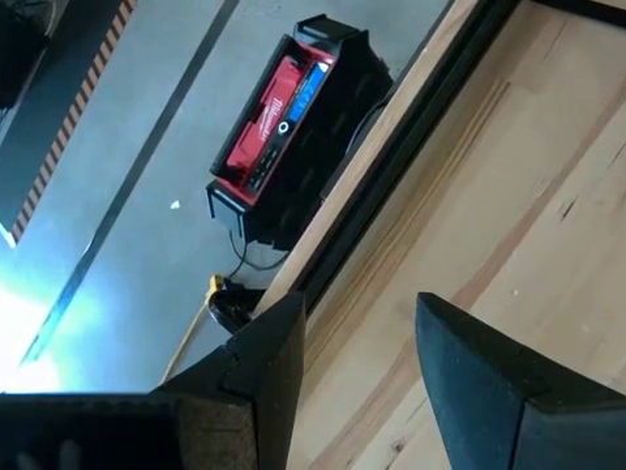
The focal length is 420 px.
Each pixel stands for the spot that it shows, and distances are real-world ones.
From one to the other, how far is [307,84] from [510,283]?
775 millimetres

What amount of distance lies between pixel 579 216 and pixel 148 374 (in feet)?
5.458

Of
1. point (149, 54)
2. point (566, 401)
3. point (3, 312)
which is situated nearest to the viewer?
point (566, 401)

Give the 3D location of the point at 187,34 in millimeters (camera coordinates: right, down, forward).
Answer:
(-523, -834, 1775)

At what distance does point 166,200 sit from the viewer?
5.559 feet

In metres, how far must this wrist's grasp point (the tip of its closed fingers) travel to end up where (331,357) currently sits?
0.234

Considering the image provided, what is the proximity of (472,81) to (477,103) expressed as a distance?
1.8cm

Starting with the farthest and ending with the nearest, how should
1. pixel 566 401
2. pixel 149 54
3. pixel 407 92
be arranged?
1. pixel 149 54
2. pixel 407 92
3. pixel 566 401

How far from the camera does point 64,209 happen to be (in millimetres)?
2024

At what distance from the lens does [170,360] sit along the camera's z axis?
1569 millimetres

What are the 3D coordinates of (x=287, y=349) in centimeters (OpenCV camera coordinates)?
(-0.5, 2.0, 7.6)

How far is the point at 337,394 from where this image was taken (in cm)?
32.4

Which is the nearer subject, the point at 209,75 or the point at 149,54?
the point at 209,75

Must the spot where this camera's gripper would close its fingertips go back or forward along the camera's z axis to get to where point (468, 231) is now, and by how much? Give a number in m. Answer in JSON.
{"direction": "forward", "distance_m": 0.186}

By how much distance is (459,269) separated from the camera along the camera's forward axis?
29.4cm

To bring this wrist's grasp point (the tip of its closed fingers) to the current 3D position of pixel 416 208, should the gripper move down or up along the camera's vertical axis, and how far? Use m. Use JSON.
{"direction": "up", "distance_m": 0.040}

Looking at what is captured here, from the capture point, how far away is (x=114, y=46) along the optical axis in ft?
6.620

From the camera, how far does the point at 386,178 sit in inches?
12.57

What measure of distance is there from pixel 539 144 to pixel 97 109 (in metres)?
2.154

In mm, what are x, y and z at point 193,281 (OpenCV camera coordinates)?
(-437, 170, 1564)

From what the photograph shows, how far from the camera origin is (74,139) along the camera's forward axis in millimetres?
2065

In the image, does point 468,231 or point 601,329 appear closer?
point 601,329

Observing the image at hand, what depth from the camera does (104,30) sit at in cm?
207.1

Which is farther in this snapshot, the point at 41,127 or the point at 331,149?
the point at 41,127

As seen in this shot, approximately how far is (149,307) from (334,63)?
1.201 meters

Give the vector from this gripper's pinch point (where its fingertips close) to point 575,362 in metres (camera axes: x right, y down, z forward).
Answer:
(0.149, 0.059, 0.144)

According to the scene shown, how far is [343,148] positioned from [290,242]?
11.15 inches
